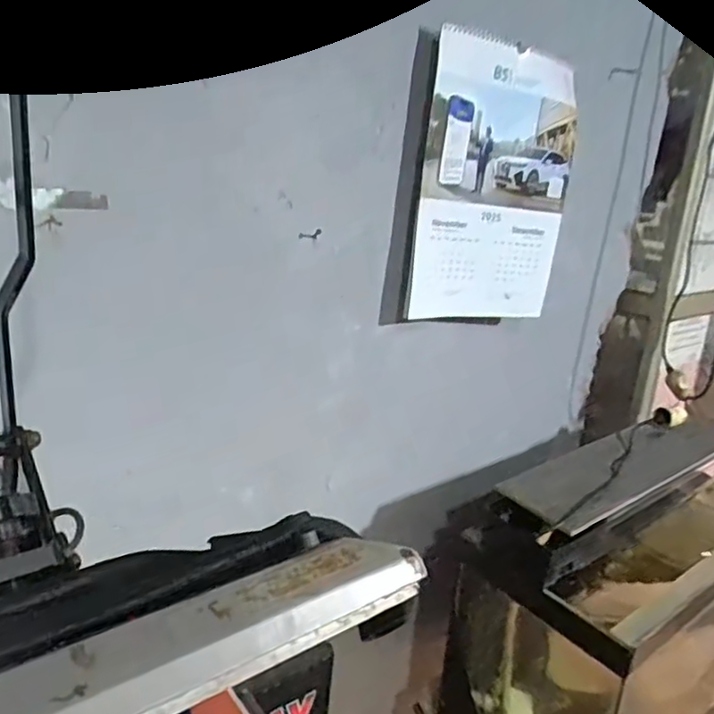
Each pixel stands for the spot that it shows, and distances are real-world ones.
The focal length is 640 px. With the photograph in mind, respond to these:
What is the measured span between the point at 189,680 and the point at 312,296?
0.704 meters

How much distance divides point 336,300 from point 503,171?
0.345 m

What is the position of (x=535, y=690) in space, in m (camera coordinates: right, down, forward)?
(0.295, 0.553, 1.062)

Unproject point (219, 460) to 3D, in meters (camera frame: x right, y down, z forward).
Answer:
(-0.221, 0.167, 1.026)

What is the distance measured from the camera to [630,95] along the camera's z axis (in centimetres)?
127.1

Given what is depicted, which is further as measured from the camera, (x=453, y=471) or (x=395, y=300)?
(x=453, y=471)

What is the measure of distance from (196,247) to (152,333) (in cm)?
14.8

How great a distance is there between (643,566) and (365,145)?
97.8 cm

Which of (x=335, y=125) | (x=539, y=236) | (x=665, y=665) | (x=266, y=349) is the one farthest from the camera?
(x=665, y=665)

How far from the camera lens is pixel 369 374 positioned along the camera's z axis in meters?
1.086

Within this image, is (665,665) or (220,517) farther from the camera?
(665,665)

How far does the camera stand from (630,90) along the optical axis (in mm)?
1268

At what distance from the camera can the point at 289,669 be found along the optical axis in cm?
111.4

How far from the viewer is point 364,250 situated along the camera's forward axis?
3.178 ft

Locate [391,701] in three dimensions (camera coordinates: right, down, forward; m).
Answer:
(0.088, 0.880, 1.634)

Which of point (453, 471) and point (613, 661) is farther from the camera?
point (453, 471)

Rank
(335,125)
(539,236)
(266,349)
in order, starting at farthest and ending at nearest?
(539,236), (266,349), (335,125)

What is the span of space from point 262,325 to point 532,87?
1.849 feet

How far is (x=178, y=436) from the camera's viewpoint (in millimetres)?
1002

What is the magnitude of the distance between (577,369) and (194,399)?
898 millimetres

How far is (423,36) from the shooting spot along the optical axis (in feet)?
3.052

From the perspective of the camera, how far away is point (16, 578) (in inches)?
16.31

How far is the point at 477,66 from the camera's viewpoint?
93.9 centimetres
